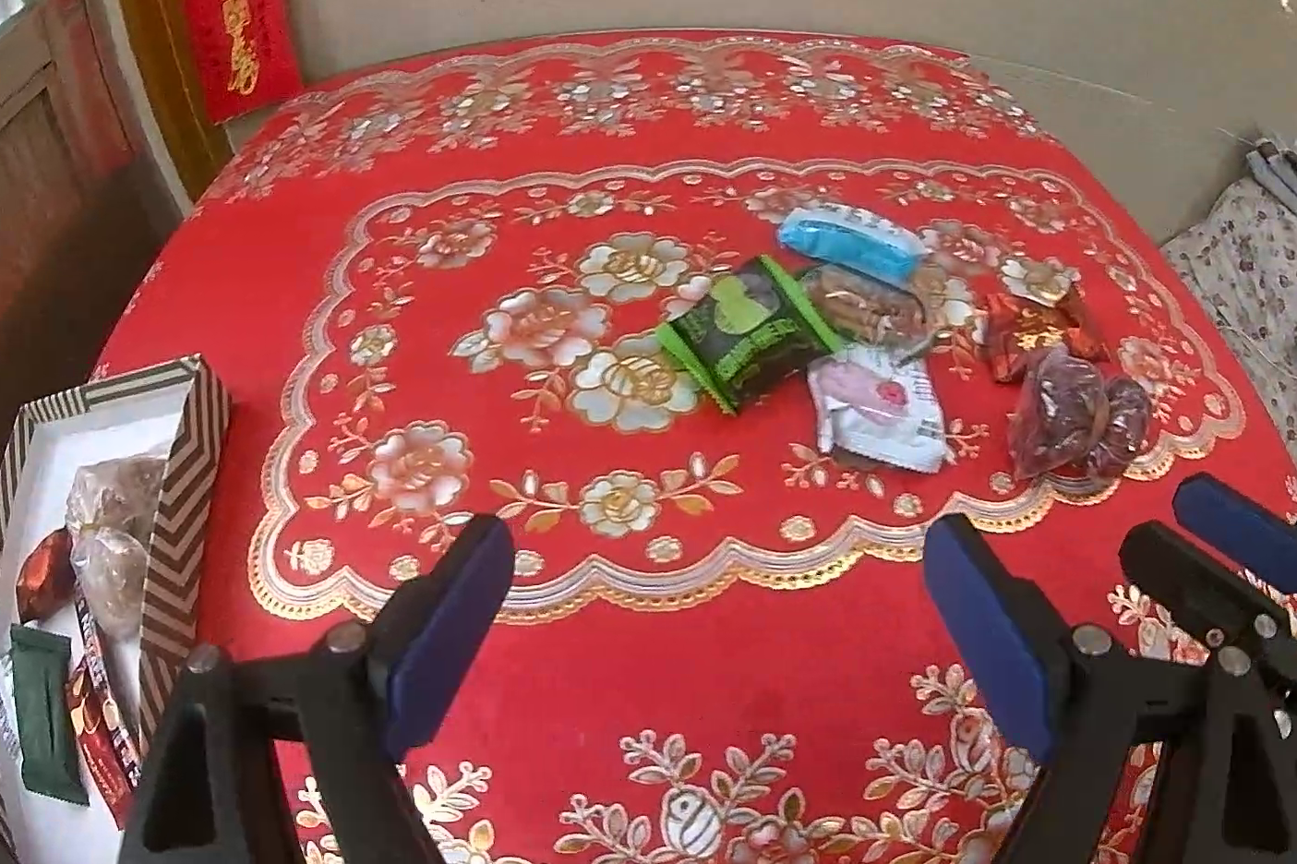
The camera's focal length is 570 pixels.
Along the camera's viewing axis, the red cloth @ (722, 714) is 16.5 centimetres out.
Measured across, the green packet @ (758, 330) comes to 6.1 centimetres.
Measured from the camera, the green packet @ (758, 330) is 23.2 centimetres away.
